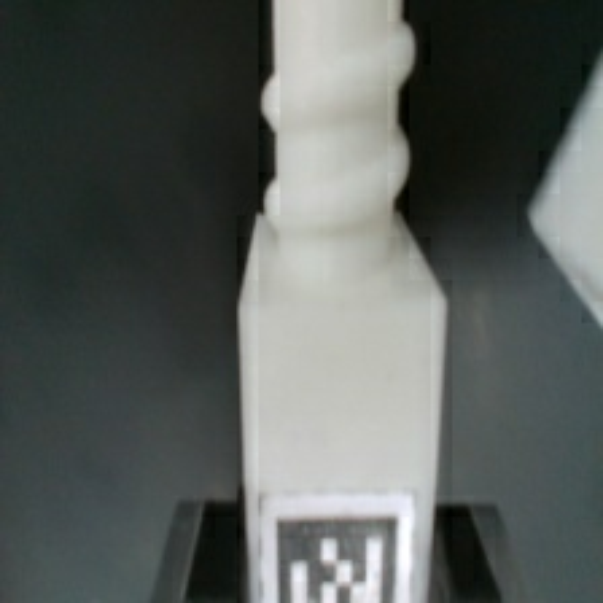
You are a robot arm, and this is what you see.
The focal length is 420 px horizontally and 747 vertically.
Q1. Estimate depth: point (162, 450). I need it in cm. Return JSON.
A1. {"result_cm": 10.4}

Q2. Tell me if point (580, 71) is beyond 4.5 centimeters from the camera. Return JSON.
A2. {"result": true}

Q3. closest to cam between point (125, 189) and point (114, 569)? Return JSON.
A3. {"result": "point (125, 189)"}

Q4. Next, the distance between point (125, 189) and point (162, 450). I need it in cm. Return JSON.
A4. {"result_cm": 3.7}

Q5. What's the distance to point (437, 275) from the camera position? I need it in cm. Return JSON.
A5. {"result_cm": 9.7}

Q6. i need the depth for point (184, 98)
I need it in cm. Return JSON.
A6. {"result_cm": 8.7}

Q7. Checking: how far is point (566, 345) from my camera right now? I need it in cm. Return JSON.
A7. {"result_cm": 10.2}

